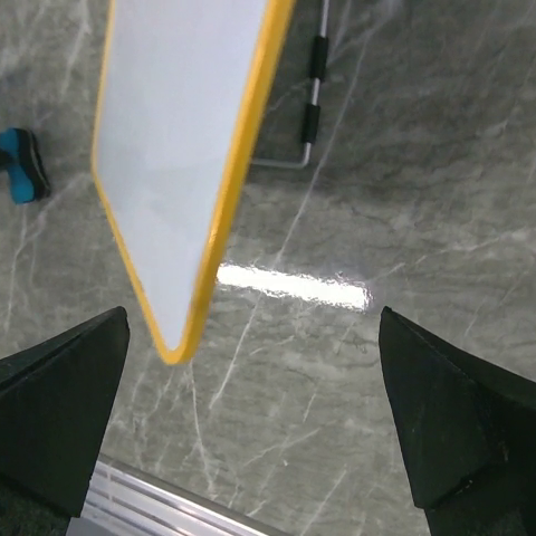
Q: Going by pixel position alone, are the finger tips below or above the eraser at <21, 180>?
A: The finger tips appear below the eraser at <21, 180> in the image.
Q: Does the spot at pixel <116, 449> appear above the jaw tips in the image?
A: No.
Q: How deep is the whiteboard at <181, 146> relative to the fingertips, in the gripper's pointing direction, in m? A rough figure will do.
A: 0.07 meters.
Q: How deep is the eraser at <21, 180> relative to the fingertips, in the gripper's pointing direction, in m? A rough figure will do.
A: 0.25 meters.
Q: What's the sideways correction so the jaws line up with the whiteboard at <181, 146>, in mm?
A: 30 millimeters to the left, approximately.
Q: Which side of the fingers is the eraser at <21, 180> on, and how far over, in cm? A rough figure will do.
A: That's 24 centimeters to the left.
